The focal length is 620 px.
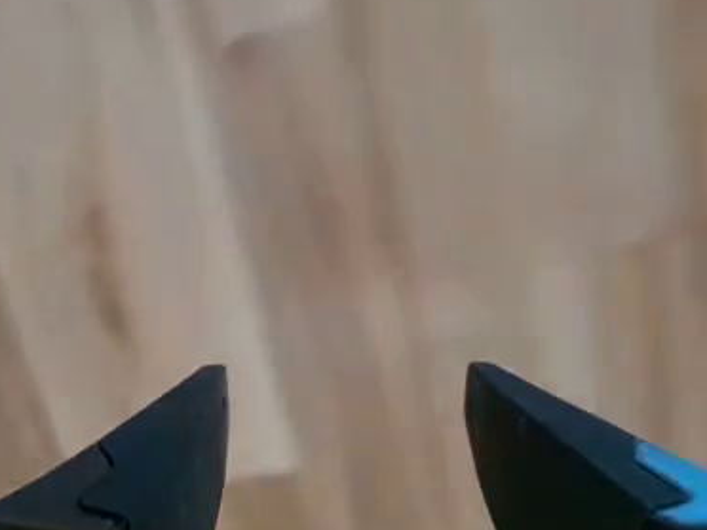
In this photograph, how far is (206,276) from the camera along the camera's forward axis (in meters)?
0.204

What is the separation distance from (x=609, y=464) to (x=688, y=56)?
155mm

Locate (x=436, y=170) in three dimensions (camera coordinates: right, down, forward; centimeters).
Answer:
(2.5, -2.9, 19.4)

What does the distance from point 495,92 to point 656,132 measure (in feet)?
0.156

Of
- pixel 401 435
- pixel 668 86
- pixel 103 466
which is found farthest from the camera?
pixel 401 435

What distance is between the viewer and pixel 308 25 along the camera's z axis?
7.44 inches

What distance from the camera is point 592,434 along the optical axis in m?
0.079

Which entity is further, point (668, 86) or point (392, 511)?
point (392, 511)

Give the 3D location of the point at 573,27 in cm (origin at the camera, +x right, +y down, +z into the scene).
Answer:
(6.2, -6.8, 18.5)

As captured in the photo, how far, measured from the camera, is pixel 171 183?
20.0cm

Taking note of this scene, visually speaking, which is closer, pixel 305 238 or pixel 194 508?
pixel 194 508

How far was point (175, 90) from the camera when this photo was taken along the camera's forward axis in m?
0.195

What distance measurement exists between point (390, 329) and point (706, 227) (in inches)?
3.84

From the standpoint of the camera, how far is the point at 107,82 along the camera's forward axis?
0.641 feet

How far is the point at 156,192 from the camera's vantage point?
0.658 ft

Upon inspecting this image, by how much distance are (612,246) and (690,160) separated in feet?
0.104

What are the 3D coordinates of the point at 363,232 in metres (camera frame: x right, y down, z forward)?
(0.003, -0.010, 0.198)

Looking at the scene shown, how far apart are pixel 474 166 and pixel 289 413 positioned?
101 millimetres

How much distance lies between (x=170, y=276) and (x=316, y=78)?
8.1 centimetres

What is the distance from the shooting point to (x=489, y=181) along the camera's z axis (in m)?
0.194

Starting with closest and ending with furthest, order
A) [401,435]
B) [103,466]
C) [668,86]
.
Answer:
[103,466] → [668,86] → [401,435]

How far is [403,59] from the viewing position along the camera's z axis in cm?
18.9
